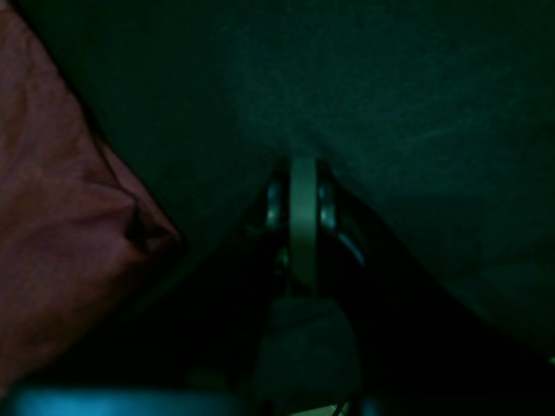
How far is the point at column 441, row 124 from where the picture was taken? Measure in inches. Round it. 5 in.
If I'm looking through this camera, how far away is the point at column 346, row 344? Measure in inches. Round it. 6 in.
Find the depth of the point at column 273, row 27. Measure in inches. Round it. 6 in.
